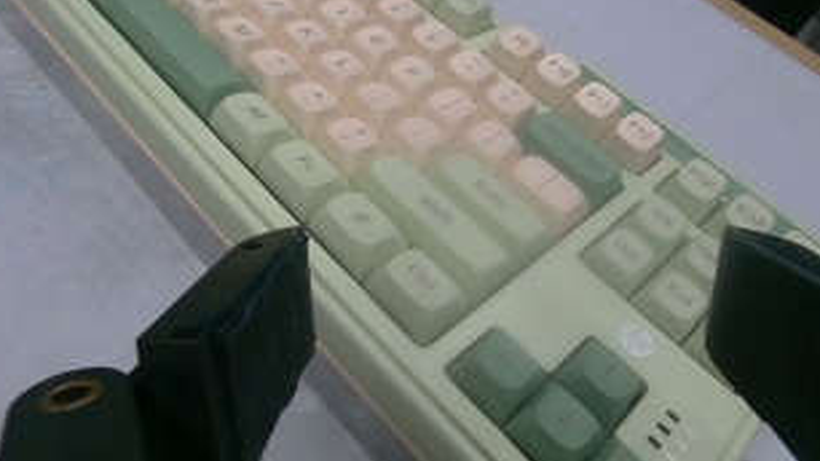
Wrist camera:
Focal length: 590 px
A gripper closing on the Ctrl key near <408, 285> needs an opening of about 2.2 cm.
